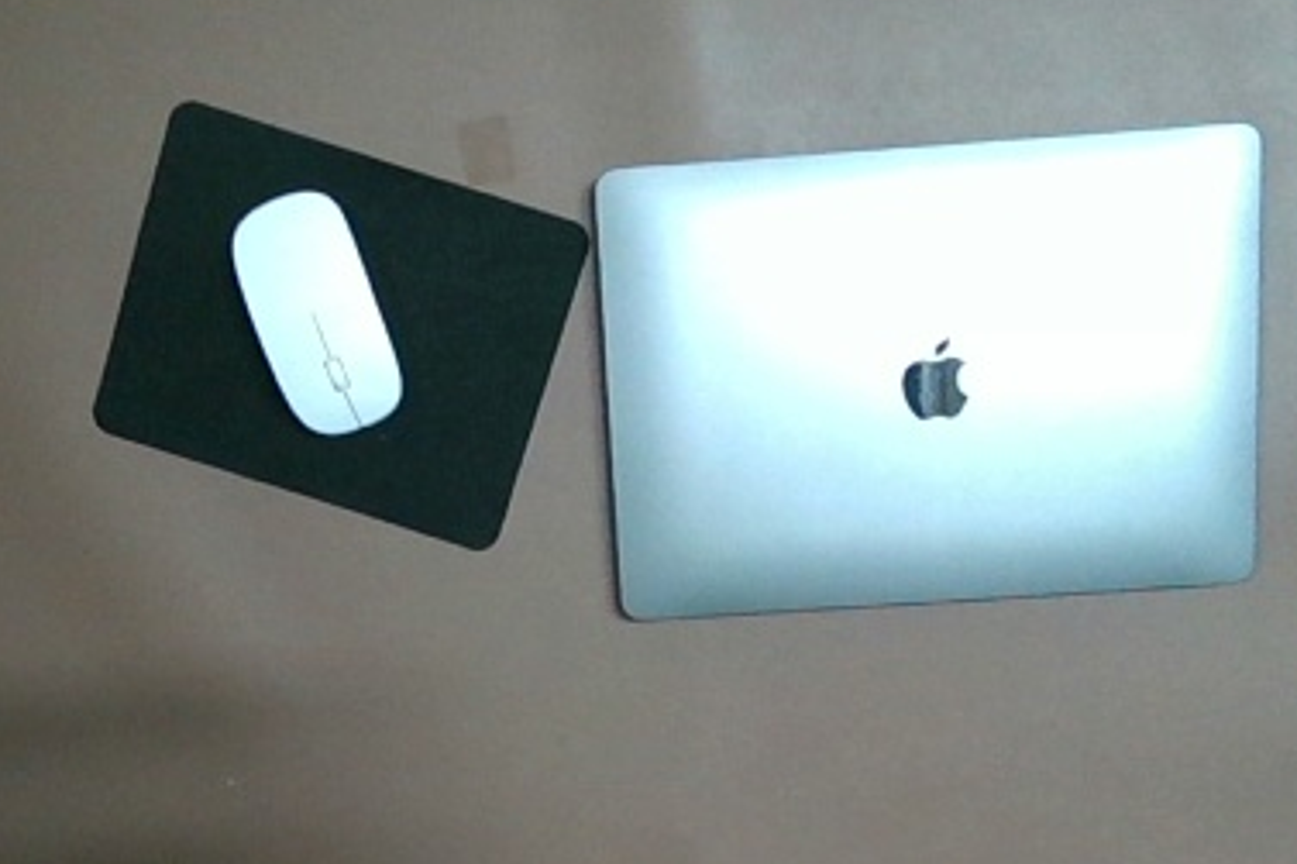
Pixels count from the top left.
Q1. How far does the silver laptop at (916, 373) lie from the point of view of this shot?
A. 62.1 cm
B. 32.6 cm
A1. A

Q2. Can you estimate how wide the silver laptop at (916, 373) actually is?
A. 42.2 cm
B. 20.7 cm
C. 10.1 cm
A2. B

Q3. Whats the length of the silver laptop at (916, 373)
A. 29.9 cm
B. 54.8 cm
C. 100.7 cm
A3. A

